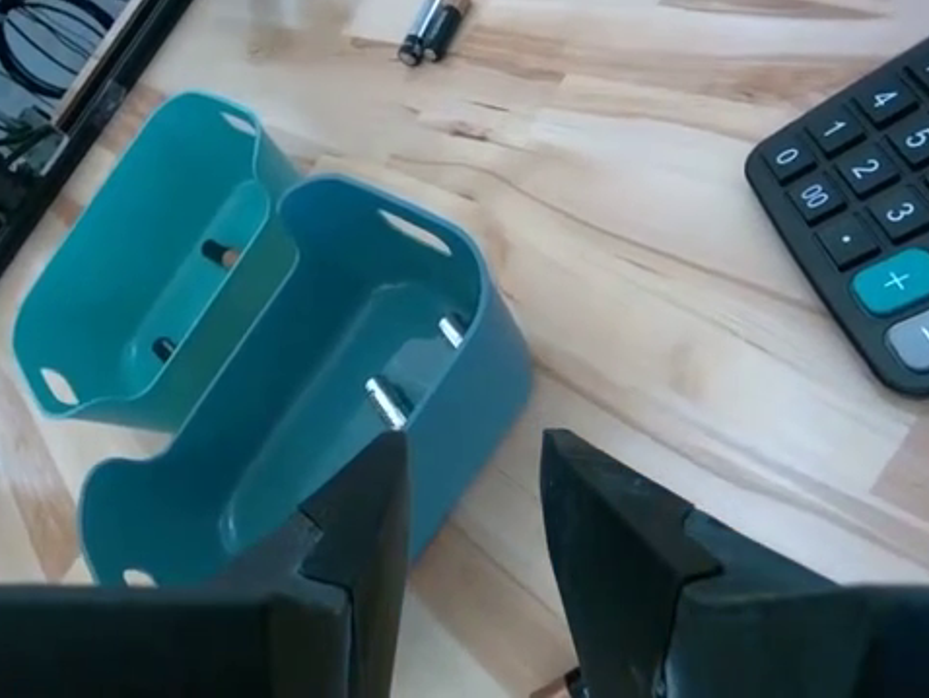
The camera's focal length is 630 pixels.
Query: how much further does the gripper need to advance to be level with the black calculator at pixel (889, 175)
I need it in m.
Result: 0.127 m
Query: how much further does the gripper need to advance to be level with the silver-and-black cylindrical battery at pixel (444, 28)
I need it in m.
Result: 0.353 m
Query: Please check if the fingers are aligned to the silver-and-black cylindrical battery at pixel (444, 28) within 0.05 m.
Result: no
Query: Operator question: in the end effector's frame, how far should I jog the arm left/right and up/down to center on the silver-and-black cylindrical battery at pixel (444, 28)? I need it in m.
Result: right by 0.011 m; up by 0.110 m
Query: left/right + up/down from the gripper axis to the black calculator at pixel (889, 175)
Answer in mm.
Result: right by 154 mm; up by 38 mm
